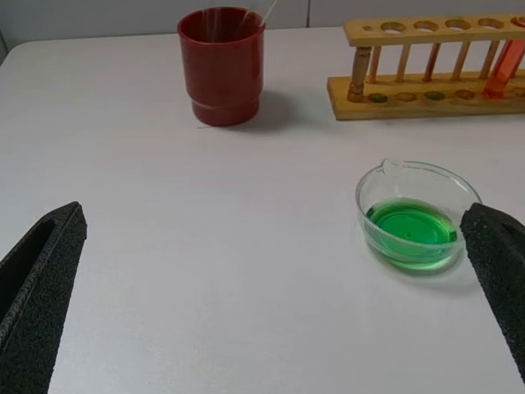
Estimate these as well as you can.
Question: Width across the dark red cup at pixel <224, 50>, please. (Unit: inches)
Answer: 2.9in.

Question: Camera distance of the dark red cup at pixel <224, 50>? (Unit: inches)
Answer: 16.7in.

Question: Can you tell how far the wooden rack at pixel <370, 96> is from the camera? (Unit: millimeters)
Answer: 498mm.

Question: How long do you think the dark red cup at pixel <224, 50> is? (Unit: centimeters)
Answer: 11.5cm.

